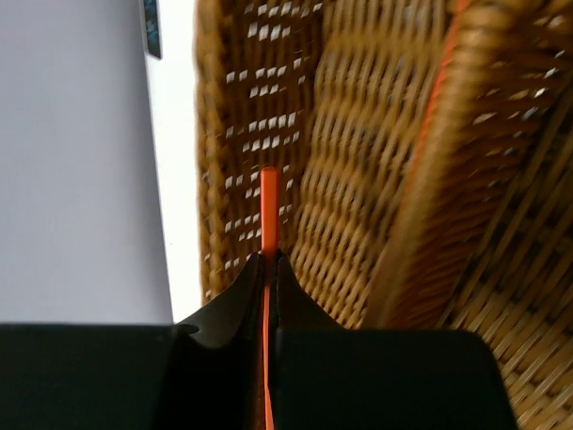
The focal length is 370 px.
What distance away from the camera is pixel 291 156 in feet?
0.61

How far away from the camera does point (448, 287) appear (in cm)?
13.8

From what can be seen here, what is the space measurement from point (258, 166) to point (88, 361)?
150 millimetres

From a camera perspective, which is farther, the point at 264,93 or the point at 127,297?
the point at 127,297

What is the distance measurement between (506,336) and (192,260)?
0.32m

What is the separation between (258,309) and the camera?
0.09m

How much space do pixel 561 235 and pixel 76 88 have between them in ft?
1.21

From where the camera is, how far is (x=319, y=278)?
214 millimetres

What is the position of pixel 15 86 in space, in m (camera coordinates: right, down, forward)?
(-0.222, -0.105, 0.300)

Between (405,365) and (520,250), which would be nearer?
(405,365)

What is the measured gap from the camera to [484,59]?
0.07 metres

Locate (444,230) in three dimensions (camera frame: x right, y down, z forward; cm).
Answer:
(4.4, 0.4, 10.3)

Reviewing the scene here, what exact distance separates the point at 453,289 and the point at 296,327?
0.300ft

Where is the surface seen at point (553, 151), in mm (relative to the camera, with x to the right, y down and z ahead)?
(78, -18, 107)

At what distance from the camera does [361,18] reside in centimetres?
14.1

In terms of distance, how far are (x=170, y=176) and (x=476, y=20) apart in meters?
0.35

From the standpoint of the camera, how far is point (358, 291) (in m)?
0.19

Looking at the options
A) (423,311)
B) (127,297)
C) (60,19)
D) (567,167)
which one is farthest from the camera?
(127,297)

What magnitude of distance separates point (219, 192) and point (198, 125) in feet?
0.10

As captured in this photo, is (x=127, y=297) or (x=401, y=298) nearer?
(x=401, y=298)

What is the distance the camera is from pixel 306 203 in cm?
20.3

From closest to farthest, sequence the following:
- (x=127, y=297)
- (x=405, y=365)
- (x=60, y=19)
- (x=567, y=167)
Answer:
(x=405, y=365) < (x=567, y=167) < (x=60, y=19) < (x=127, y=297)

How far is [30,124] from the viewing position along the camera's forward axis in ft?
1.05
